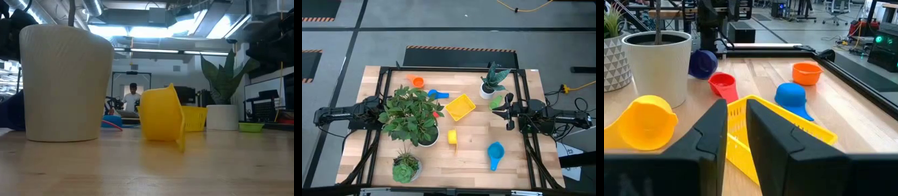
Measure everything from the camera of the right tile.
Prompt: Quick sanity check: is the red cup at pixel (723, 83) closer than 0.6m to the end effector tips? Reply YES or NO.
Response: YES

